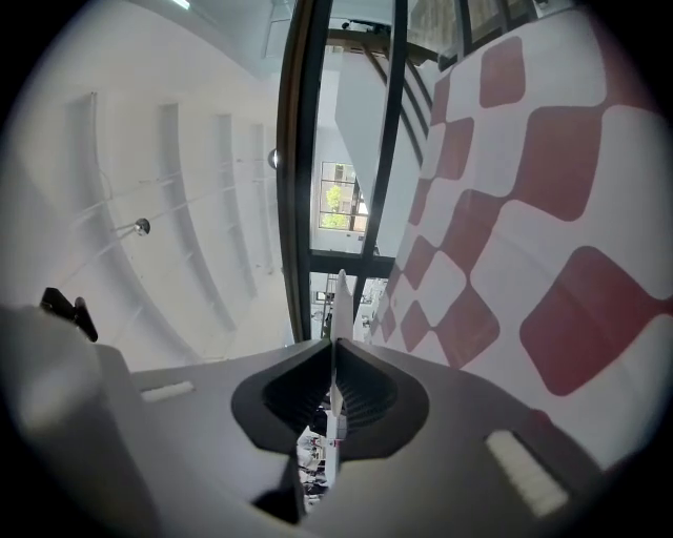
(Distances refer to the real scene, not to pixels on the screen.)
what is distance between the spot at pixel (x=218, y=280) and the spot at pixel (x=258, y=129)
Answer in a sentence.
My estimate is 490 cm.

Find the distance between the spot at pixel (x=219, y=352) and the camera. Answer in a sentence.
That's 359 cm.

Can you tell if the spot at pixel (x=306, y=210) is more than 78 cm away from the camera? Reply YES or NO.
NO

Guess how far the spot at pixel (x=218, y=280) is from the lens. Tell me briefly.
380 cm, roughly.

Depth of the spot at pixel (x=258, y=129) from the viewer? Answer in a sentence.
I'd say 393 cm.

